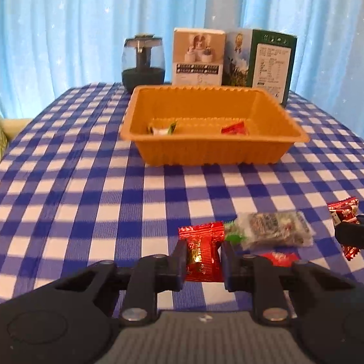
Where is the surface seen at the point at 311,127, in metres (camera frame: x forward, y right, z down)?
(0.493, 0.299, -0.129)

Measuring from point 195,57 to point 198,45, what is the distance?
36 millimetres

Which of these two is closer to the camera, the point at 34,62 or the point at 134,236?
the point at 134,236

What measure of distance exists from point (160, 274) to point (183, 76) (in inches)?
23.49

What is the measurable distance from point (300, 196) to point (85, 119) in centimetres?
45.2

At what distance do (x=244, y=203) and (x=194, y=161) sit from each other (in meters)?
0.10

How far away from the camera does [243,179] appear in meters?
0.34

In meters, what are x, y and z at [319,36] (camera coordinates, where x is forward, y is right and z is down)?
(0.700, 0.523, -0.583)

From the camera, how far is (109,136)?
432 mm

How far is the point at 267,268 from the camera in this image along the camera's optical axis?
86mm

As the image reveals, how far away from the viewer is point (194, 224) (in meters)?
0.27

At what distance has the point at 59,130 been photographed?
0.45 metres

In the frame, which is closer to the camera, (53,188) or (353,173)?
(53,188)

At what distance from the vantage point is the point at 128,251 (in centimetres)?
24.0

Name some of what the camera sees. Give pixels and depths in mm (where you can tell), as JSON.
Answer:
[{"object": "green-white sweet", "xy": [161, 130]}, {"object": "white box", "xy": [199, 56], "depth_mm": 563}, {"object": "orange tray", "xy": [212, 151], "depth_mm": 341}, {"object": "green box", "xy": [260, 62], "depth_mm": 504}, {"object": "dark glass jar", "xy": [143, 62]}, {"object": "green-and-white sweet", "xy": [232, 233], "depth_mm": 239}]

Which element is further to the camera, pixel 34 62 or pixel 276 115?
pixel 34 62

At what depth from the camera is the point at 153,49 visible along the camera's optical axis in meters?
0.61

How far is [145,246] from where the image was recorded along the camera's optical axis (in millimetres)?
246
